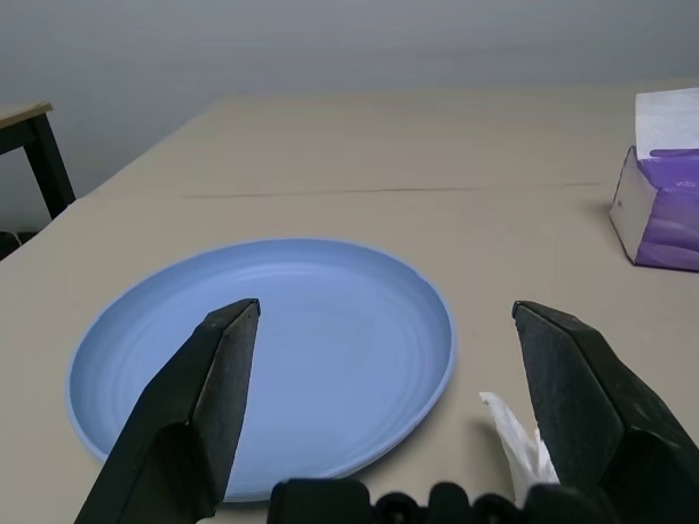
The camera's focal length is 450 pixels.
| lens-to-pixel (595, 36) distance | 100 centimeters |
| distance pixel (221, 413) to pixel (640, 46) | 124 centimeters |
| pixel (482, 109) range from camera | 76 centimeters |
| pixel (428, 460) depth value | 19 centimeters |
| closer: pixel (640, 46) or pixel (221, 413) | pixel (221, 413) |
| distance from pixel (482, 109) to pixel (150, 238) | 59 centimeters |
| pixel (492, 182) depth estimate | 47 centimeters |
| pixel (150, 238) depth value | 39 centimeters |
